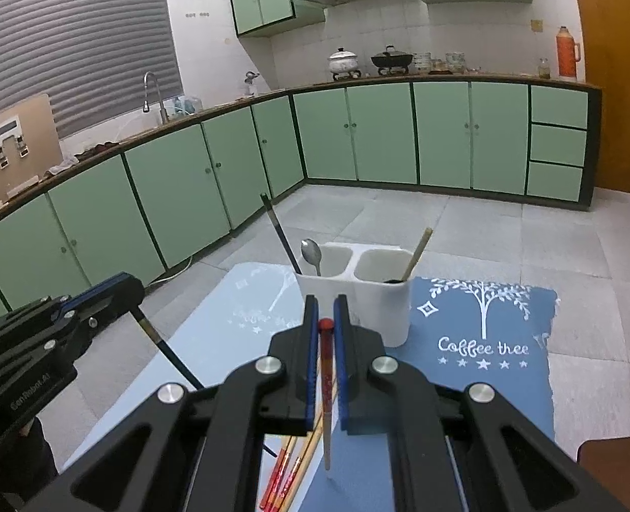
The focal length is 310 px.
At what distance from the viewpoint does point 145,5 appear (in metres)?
1.413

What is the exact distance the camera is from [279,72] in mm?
2613

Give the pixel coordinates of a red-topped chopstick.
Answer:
(325, 384)

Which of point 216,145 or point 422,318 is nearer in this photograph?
point 422,318

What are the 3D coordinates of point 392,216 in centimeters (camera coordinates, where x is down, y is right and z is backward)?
(-23.0, 46.3, -180.6)

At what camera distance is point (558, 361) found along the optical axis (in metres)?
0.769

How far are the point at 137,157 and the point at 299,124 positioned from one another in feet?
4.331

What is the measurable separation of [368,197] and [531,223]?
1091 mm

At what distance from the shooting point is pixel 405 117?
178.2cm

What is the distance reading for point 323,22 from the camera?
2112 mm

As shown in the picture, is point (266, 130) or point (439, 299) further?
point (266, 130)

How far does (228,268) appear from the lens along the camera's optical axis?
5.364ft

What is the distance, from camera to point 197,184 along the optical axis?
1.627 metres

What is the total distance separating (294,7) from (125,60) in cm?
128.5

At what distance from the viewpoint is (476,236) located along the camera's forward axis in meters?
1.464

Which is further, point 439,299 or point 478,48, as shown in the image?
point 478,48

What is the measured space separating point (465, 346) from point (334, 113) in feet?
6.573

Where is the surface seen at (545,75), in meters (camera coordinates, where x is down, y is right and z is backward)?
(-0.992, 1.314, -1.180)
